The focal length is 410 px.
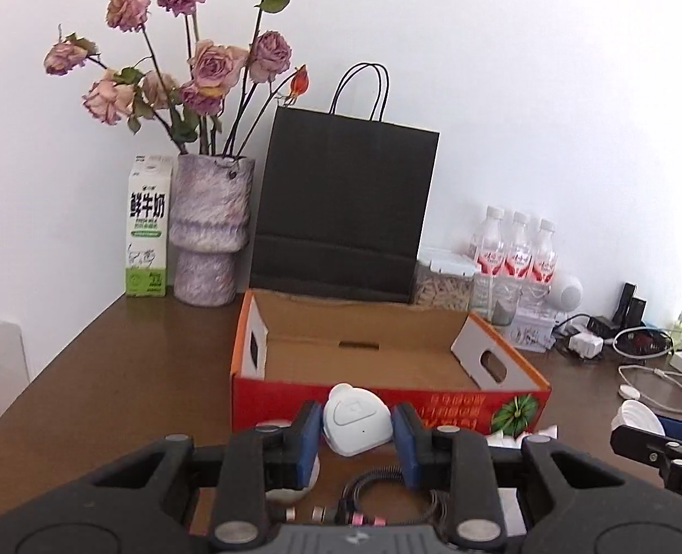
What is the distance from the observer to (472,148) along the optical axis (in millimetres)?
718

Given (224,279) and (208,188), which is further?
(224,279)

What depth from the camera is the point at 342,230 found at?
635 mm

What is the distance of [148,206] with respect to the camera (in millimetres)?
615

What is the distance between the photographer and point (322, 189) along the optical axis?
618mm

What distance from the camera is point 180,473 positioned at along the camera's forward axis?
7.9 centimetres

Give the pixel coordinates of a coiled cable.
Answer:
(390,486)

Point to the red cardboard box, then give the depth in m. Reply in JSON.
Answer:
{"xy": [390, 365], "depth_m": 0.550}

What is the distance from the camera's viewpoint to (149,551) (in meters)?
0.048

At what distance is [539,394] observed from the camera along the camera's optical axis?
1.279 feet

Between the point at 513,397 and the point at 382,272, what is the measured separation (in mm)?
318

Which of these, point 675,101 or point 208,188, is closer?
point 208,188

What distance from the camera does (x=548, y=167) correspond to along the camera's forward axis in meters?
0.733

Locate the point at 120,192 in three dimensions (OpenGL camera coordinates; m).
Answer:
(-0.419, 0.166, -0.696)

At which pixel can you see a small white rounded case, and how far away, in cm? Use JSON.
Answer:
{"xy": [356, 425], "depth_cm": 13.9}

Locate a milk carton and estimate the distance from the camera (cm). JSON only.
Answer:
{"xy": [147, 227], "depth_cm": 62.3}

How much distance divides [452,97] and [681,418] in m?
0.696

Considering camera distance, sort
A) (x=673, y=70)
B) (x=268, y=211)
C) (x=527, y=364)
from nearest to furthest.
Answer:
(x=527, y=364), (x=268, y=211), (x=673, y=70)

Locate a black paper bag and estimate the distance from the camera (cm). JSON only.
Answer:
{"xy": [346, 210], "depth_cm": 62.7}

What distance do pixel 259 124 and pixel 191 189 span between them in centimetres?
17.9

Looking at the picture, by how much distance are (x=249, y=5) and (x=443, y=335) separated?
662 millimetres

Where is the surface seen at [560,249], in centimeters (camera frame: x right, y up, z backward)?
(45.9, 6.4, -78.1)
